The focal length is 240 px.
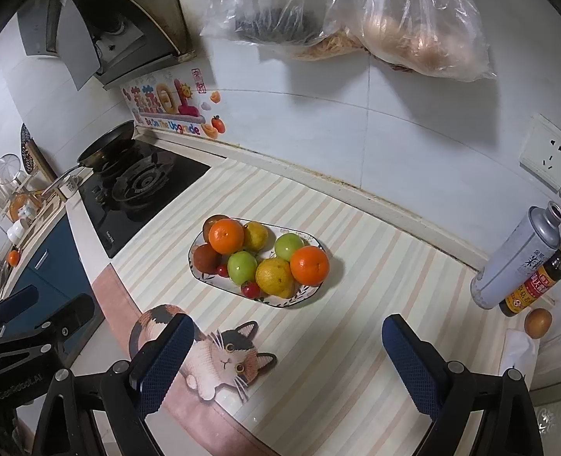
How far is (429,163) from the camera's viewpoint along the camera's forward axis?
0.342 metres

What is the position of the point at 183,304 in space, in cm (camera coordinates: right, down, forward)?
(-19.3, 14.7, 42.9)

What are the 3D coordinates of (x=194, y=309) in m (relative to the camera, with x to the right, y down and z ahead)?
(-0.167, 0.153, 0.420)

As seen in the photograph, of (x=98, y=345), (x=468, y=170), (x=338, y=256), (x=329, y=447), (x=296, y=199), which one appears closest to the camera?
(x=329, y=447)

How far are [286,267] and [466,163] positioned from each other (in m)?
0.346

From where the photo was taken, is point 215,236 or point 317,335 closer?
point 317,335

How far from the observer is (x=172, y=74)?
597 millimetres

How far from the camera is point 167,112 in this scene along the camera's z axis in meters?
0.788

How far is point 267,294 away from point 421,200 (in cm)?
34.1

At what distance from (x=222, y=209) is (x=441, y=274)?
0.517 meters

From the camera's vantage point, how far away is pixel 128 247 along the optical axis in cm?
55.3

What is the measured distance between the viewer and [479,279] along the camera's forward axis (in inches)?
12.94

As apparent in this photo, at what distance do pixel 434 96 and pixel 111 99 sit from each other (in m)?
1.389

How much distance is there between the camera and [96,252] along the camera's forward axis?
1.854 ft

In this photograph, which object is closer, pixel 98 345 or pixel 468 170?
pixel 468 170

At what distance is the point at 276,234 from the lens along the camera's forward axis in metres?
0.483

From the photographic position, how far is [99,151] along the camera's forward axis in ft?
2.337

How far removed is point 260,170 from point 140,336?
1.704ft

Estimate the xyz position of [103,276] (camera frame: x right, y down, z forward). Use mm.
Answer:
(-473, 117, 504)

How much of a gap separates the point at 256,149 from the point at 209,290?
39.5 cm

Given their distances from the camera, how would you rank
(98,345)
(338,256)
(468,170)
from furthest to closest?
(98,345), (338,256), (468,170)

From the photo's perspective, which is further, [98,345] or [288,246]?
[98,345]

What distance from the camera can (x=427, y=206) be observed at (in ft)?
1.320
